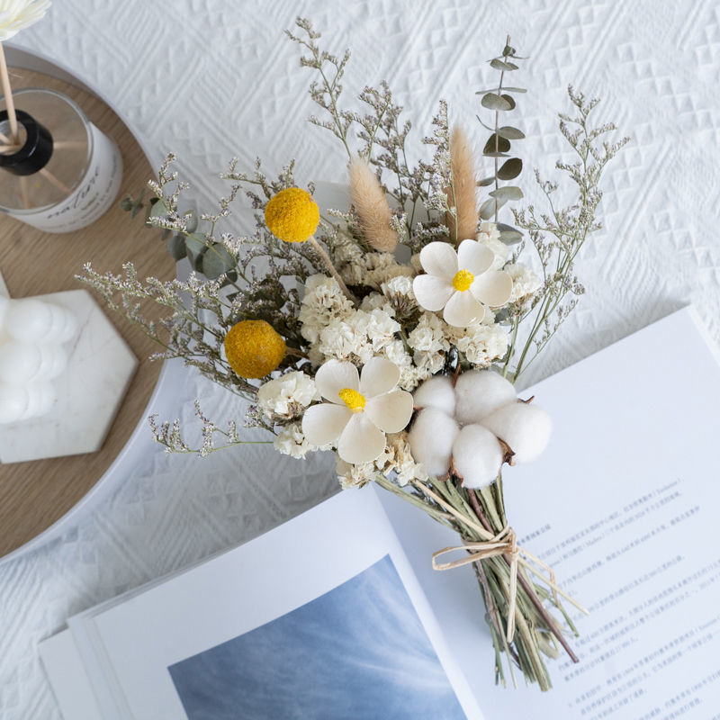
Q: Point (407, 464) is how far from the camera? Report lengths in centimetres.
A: about 48.0 cm
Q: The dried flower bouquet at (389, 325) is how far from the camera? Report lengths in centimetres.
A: about 46.0 cm
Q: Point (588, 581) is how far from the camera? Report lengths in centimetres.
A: about 64.3 cm
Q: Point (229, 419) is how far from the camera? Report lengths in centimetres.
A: about 67.8 cm
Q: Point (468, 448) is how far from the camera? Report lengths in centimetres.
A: about 48.0 cm
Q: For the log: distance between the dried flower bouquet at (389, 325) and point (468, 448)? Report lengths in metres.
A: about 0.071 m
